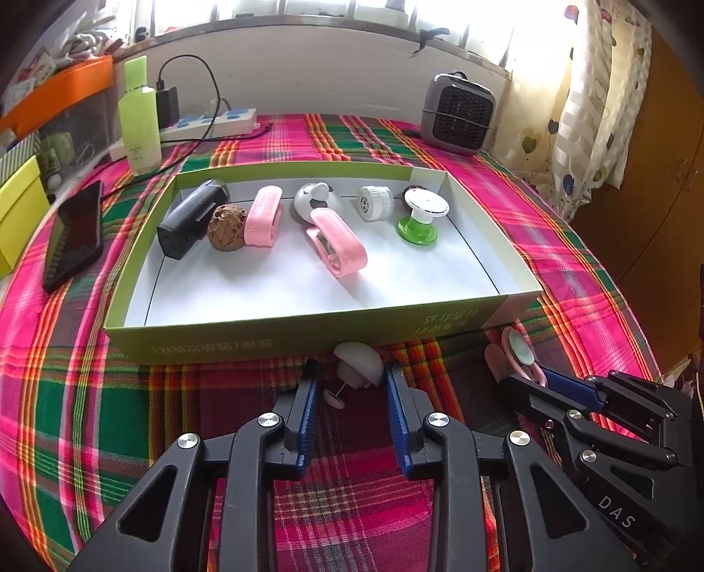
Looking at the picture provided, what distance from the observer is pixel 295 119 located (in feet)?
1.261

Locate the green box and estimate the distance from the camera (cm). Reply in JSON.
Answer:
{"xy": [307, 328], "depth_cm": 11.0}

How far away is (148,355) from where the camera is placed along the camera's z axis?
0.103 m

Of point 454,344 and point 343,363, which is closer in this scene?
point 343,363

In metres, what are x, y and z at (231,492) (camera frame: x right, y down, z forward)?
(-0.029, 0.046, 0.048)

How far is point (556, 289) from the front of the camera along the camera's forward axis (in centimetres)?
20.1

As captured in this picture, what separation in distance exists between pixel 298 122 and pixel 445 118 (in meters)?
0.237

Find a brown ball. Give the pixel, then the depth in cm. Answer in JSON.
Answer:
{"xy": [226, 229], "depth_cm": 15.1}

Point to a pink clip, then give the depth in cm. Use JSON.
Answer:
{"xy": [512, 352], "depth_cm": 12.6}

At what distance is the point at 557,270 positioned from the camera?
219mm

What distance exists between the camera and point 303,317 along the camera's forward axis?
4.10 inches

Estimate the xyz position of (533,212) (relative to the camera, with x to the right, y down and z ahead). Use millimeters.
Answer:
(251, -119, 299)

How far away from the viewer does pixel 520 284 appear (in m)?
0.158

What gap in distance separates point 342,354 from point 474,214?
16.0 centimetres

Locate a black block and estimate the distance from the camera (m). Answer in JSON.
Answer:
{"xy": [193, 219], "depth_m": 0.152}

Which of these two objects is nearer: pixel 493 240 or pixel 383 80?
pixel 493 240

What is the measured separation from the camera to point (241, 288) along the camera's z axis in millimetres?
151

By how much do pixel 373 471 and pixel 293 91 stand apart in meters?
0.619

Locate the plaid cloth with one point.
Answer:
(110,396)

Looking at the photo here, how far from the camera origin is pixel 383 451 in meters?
0.109

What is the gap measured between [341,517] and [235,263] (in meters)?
0.154

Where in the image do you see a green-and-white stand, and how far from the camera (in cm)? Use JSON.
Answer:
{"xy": [419, 219], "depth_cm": 18.9}

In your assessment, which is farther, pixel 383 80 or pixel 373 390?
pixel 383 80
